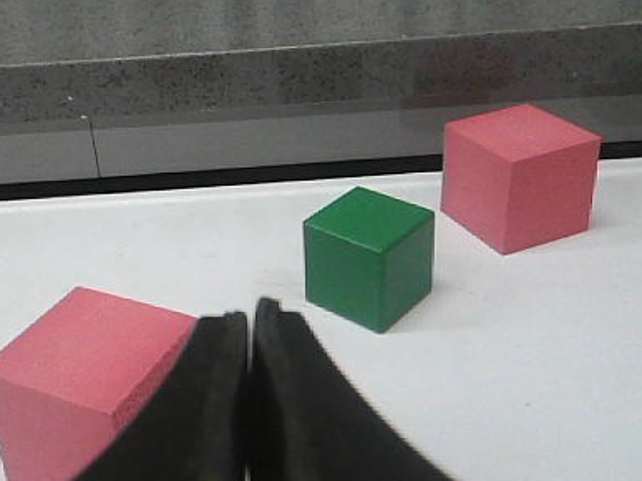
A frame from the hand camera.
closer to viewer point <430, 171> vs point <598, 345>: point <598, 345>
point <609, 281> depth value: 0.444 m
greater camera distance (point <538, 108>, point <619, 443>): point <538, 108>
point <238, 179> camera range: 0.547 m
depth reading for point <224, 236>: 0.487 m
